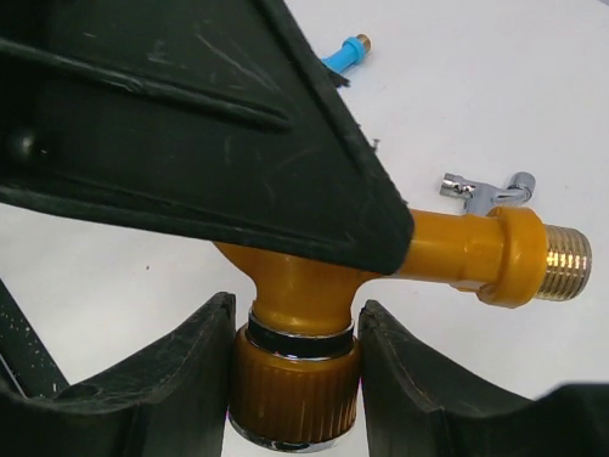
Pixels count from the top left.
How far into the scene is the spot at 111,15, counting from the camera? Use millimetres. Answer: Approximately 80 mm.
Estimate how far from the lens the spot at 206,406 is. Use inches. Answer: Approximately 4.1 in.
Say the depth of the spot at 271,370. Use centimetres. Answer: Approximately 11.6 cm.
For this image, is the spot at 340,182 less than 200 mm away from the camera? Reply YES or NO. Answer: YES.
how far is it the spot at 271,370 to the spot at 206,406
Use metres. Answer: Approximately 0.019 m.
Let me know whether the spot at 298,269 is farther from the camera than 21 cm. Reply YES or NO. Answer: NO.
